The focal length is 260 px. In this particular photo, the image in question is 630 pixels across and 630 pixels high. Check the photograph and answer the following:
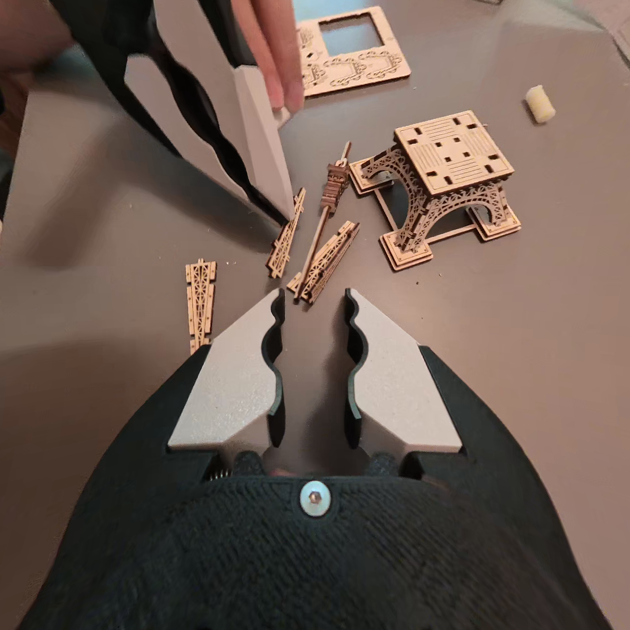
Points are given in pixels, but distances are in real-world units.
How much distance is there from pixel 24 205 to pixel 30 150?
52mm

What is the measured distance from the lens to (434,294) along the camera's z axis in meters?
0.156

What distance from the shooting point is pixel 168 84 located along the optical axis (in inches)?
4.80

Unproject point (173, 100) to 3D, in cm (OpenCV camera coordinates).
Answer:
(-6.7, -10.2, 12.5)

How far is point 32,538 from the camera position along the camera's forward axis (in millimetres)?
128

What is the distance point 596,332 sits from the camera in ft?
0.477

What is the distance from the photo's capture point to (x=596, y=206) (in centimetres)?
16.8

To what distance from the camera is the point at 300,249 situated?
6.66 inches

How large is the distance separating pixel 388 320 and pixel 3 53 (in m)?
0.370

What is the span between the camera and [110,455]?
6.0cm

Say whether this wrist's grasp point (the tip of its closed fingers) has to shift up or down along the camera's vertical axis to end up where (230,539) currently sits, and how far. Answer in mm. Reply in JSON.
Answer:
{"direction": "down", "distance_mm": 52}

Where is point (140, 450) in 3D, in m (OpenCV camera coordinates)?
(-0.040, 0.031, 0.061)

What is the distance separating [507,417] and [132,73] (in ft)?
0.822

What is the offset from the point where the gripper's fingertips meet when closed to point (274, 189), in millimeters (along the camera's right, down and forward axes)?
(-21, -49, -18)

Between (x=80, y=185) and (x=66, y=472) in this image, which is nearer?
(x=66, y=472)

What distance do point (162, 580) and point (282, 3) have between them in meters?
0.191

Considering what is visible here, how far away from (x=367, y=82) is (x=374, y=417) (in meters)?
0.250

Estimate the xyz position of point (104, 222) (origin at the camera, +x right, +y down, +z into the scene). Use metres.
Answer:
(-0.144, -0.064, 0.181)

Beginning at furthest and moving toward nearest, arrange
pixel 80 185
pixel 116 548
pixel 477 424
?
pixel 80 185, pixel 477 424, pixel 116 548

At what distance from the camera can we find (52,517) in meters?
0.130

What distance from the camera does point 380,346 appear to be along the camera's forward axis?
0.092 metres

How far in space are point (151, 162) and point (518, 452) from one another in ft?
0.847

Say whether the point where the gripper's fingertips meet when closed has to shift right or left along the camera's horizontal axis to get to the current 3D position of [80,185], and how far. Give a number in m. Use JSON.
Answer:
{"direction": "left", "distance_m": 0.169}

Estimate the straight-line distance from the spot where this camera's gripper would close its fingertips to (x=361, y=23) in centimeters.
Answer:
25.6

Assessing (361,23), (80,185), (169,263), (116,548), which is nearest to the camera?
(116,548)

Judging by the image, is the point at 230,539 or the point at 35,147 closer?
the point at 230,539
